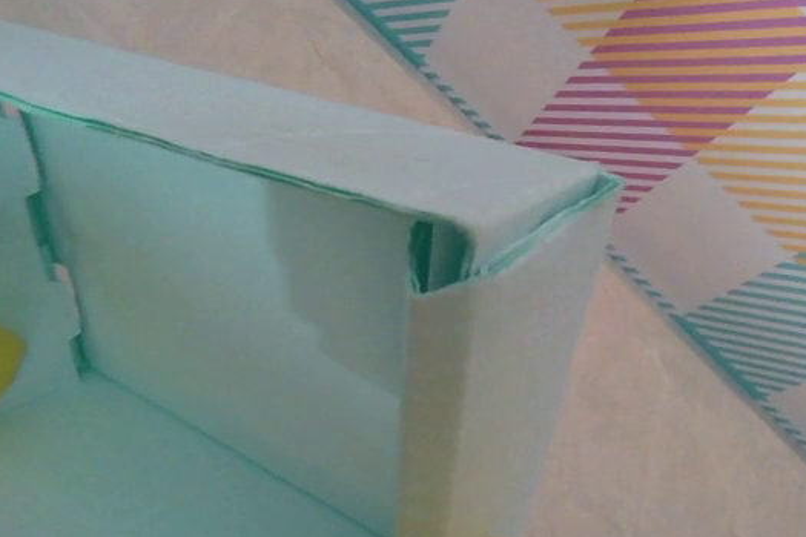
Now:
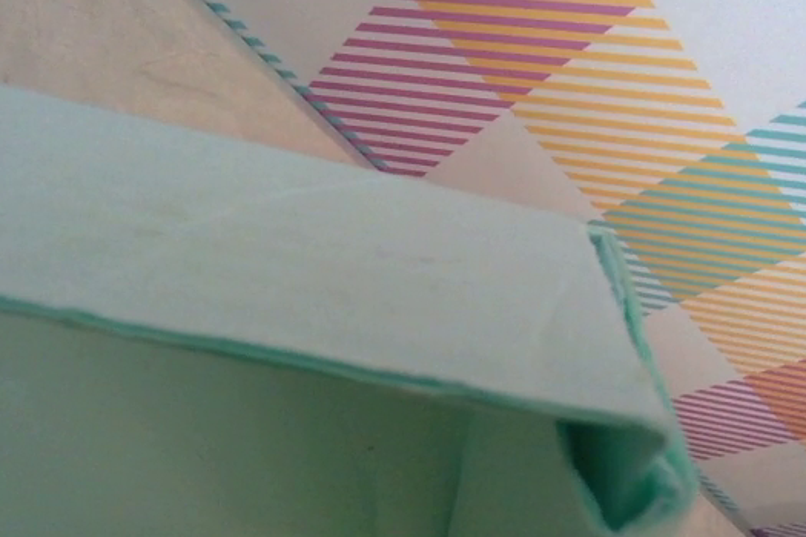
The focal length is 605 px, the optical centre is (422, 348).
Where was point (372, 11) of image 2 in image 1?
[568, 80]
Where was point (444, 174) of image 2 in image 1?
[631, 220]
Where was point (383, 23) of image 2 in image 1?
[577, 90]
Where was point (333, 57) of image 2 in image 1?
[536, 121]
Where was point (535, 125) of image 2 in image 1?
[719, 171]
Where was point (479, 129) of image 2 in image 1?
[664, 177]
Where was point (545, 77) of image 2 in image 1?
[728, 127]
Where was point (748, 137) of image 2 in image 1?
out of view
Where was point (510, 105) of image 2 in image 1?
[694, 153]
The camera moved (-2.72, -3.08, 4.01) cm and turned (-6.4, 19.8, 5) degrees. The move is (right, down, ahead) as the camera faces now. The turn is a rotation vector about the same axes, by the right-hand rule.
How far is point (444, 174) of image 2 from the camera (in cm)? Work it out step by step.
Same point in image 1: (631, 220)
Lens distortion: small
Corrected for the turn = (631, 220) rotated by (6.4, -19.8, -5) degrees = (403, 147)
Shift in x = 403 - 444 = -41 px
Pixels from centre = 403 - 422 = -19 px
Depth = (focal length × move right - pixels from centre × move ahead) / shift = (605 × (-2.72) - (-19) × 4.01) / (-41) = (-1645.6 - (-76.19)) / (-41) = -1569.41 / (-41) = 38.3 cm
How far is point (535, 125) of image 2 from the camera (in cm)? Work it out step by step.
Same point in image 1: (719, 171)
Lens distortion: small
Corrected for the turn = (719, 171) rotated by (6.4, -19.8, -5) degrees = (478, 100)
Shift in x = 478 - 535 = -57 px
Pixels from centre = 478 - 422 = 56 px
Depth = (focal length × move right - pixels from centre × move ahead) / shift = (605 × (-2.72) - 56 × 4.01) / (-57) = (-1645.6 - 224.56) / (-57) = -1870.16 / (-57) = 32.8 cm
